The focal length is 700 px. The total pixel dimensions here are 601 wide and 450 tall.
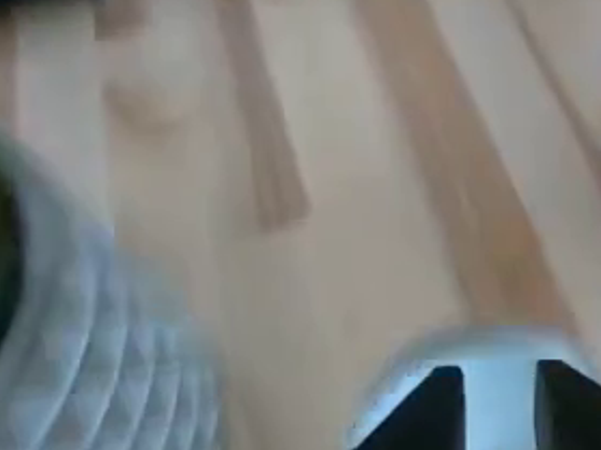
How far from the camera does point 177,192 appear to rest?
34.4cm

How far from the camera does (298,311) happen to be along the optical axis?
0.964 feet

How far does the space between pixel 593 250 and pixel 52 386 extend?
0.685 ft

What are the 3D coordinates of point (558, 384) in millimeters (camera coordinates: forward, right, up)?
(89, 35, -22)

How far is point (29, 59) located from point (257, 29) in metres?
0.128

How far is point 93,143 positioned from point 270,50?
0.101 meters

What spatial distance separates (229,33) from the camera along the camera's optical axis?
0.399 metres

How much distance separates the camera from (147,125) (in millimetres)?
373

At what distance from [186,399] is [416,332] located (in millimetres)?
98

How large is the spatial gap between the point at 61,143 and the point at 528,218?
23.6cm

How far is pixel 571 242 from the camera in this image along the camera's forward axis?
0.280 meters

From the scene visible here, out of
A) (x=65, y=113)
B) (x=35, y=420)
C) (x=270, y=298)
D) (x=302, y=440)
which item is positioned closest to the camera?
(x=35, y=420)

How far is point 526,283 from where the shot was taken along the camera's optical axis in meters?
0.275

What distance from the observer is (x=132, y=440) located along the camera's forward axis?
19.6 cm

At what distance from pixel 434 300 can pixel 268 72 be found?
0.160 m

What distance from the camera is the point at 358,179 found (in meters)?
0.324

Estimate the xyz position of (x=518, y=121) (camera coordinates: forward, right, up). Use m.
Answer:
(0.321, 0.103, 0.049)

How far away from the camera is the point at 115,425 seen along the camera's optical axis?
7.37 inches

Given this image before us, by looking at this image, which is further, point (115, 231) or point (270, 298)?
point (115, 231)

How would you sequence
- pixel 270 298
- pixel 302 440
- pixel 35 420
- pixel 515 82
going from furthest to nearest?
pixel 515 82 > pixel 270 298 > pixel 302 440 > pixel 35 420

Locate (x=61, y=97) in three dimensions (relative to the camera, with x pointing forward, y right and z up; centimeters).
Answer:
(39.8, -12.2, 6.6)

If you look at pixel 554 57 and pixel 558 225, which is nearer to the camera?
pixel 558 225

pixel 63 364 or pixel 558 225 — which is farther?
pixel 558 225
